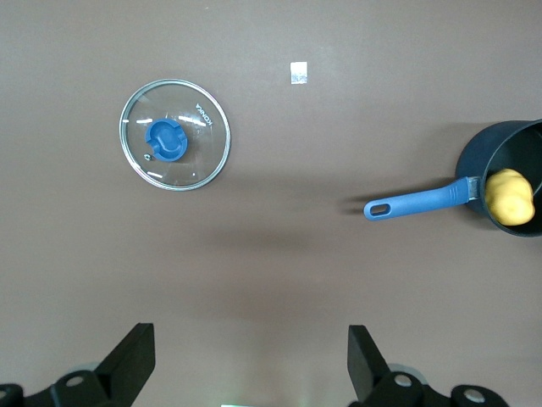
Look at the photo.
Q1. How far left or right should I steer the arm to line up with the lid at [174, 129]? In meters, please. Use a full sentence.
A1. Measured left/right from the fingertips, the lid at [174, 129] sits 0.132m to the left.

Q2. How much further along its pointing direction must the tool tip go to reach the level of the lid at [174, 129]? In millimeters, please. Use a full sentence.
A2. Measured along the approach axis, the fingertips are short of the lid at [174, 129] by 315mm.

